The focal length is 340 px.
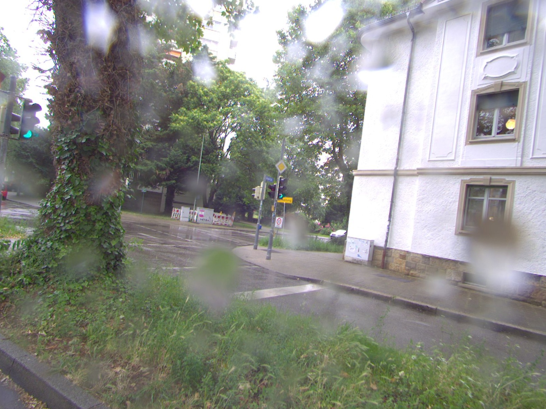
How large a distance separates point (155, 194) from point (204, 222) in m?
18.4

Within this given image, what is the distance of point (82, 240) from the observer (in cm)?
415

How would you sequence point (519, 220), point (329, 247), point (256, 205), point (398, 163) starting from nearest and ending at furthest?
point (519, 220) < point (398, 163) < point (329, 247) < point (256, 205)

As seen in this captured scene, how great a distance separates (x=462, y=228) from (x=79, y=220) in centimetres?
1139

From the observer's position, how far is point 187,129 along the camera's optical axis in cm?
3252

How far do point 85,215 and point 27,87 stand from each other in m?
4.48

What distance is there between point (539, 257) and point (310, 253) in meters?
9.05

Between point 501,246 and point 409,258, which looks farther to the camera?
point 409,258

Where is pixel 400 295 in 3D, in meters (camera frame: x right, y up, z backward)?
(3.29, -2.26, -8.60)

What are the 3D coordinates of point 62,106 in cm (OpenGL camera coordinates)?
(-1964, 882, -3179)

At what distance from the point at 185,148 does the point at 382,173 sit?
28.3 metres

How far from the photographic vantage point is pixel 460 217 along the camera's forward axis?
11.4 metres

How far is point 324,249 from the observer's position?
19409 mm

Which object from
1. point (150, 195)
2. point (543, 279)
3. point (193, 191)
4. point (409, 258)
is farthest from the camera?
point (150, 195)

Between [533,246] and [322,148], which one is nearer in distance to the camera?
[533,246]

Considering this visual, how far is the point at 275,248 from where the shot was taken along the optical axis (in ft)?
58.7

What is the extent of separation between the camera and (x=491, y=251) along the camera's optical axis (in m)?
10.6

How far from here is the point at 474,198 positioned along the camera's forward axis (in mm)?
11334

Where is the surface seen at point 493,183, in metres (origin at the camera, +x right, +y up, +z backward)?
(7.07, 0.64, -10.78)

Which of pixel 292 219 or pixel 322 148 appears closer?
pixel 322 148

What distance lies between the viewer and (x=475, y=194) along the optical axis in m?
11.7

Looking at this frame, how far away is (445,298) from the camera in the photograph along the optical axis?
29.0 ft

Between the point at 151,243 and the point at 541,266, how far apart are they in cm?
1269
